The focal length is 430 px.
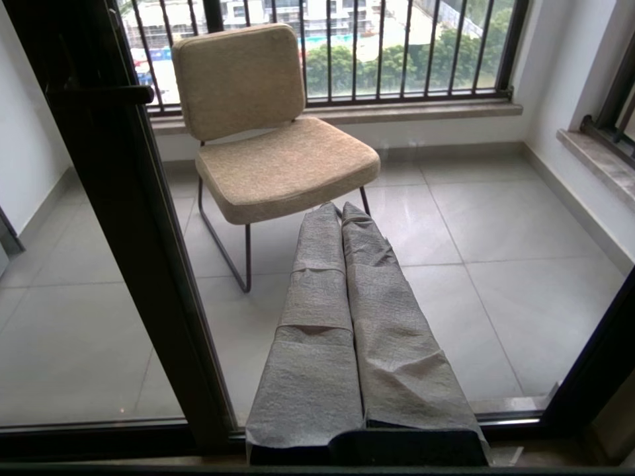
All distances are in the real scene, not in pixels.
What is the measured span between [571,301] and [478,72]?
135.8 centimetres

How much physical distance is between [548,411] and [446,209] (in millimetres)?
1175

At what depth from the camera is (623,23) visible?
1795mm

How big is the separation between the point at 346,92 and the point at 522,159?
1.059 m

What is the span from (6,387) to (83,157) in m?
1.292

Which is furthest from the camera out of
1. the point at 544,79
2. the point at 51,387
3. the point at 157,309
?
the point at 544,79

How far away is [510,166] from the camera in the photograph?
2.403m

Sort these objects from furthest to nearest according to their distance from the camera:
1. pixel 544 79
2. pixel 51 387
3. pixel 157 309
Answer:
pixel 544 79 → pixel 51 387 → pixel 157 309

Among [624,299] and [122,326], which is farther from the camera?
[122,326]

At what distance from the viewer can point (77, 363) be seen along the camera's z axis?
144.7 centimetres

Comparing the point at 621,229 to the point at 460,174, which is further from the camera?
the point at 460,174

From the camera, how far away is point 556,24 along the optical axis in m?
2.095

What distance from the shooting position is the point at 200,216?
6.928 ft

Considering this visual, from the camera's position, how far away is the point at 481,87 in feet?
7.986

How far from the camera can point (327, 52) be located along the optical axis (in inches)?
87.63

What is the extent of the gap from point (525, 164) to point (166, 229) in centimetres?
229.9

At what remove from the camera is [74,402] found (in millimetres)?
1334

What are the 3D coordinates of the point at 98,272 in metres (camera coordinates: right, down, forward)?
(-0.944, 0.148, 1.810)

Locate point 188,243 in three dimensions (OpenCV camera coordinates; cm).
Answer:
(-58.6, 2.8, 193.2)

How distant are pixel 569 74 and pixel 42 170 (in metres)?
2.644

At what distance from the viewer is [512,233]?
1.950 metres

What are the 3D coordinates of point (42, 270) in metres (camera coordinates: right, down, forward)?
(-1.204, 0.141, 1.825)

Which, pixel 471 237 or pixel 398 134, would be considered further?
pixel 398 134
